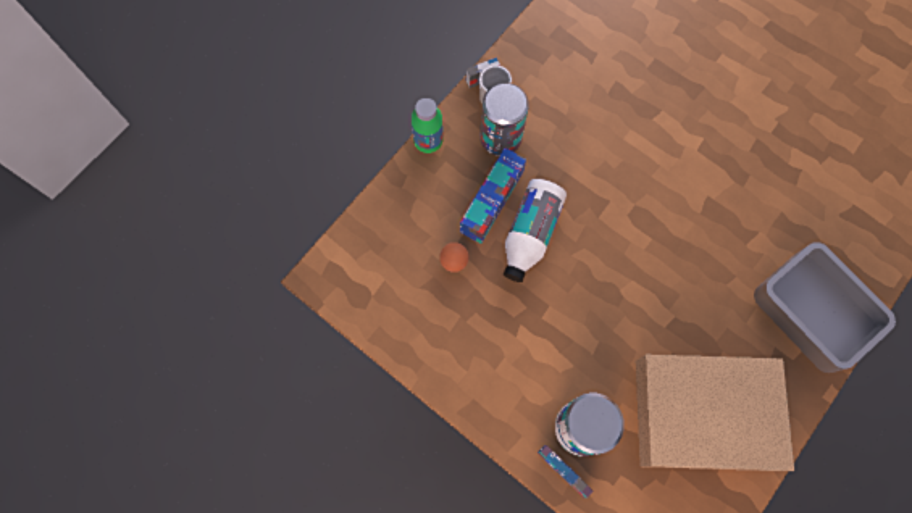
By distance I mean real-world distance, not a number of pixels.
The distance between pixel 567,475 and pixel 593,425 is 9.7 centimetres.
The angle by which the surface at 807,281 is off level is 0°.
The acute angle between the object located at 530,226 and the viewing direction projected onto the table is 21°.
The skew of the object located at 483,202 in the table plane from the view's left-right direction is 60°.
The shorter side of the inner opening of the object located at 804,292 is 9.9 centimetres.
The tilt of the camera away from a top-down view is 16°.
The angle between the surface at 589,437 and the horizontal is 1°.
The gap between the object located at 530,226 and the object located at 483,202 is 1.9 centimetres.
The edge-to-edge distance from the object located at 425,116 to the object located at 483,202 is 9.5 centimetres.
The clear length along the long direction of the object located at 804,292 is 13.8 centimetres.
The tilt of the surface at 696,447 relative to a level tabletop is 0°.
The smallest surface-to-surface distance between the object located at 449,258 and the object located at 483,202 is 2.1 centimetres.
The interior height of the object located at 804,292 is 4.0 centimetres.
